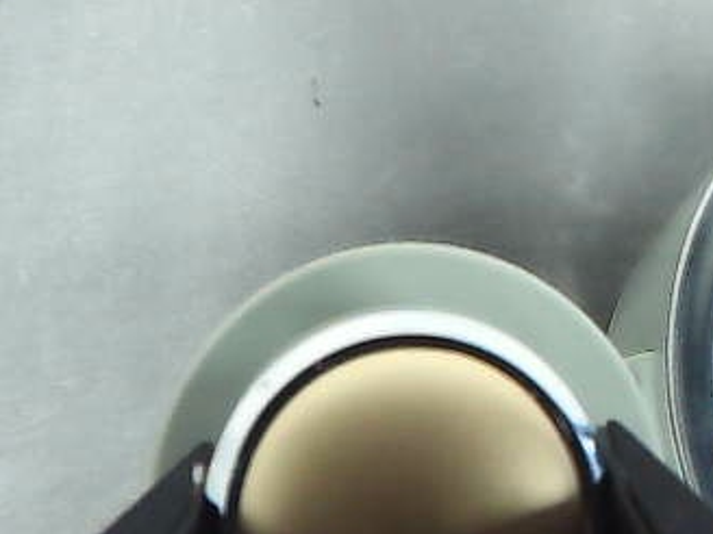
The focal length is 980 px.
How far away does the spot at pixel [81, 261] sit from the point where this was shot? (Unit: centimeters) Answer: 46.2 cm
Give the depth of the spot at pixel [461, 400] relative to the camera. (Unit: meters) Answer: 0.107 m
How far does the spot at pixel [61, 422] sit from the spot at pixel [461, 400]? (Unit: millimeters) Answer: 364 mm
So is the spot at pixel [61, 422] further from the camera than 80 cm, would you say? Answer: no
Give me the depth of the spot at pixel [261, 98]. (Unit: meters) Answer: 0.479 m
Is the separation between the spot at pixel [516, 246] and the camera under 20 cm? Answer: no
